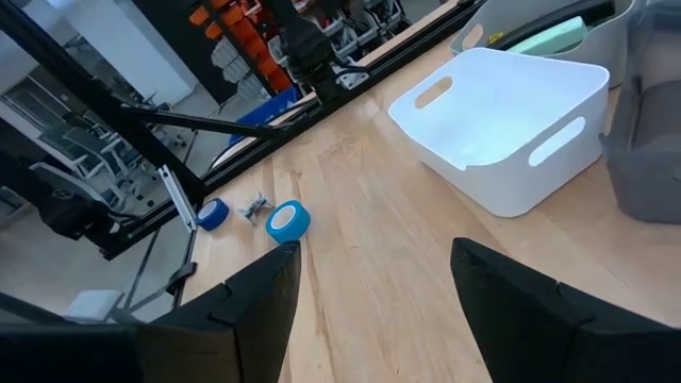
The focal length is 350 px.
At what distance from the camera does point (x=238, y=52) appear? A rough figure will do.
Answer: Estimated at 2.5 metres.
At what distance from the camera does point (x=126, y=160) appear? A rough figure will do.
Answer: Estimated at 3.6 metres.
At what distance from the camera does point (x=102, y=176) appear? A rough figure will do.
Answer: Estimated at 3.5 metres.
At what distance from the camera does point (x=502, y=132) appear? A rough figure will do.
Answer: Estimated at 0.4 metres.
